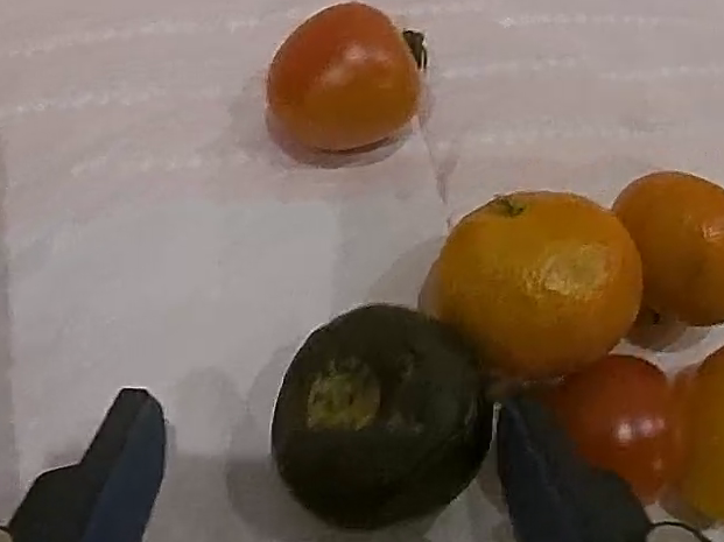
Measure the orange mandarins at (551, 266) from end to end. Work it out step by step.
Actual size ~ 3.4 cm
Endpoints: (479, 349), (604, 207)
Size in the image = sqrt((604 - 479)**2 + (349 - 207)**2) = 189 px
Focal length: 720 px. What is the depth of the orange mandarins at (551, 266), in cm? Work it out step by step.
Depth = focal length * actual size / size in the image = 720 * 3.4 / 189 = 13.0 cm
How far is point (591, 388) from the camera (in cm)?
12.2
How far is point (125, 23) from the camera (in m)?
0.179
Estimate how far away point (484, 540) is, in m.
0.130
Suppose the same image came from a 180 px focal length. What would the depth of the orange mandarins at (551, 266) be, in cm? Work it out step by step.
Depth = focal length * actual size / size in the image = 180 * 3.4 / 189 = 3.2 cm
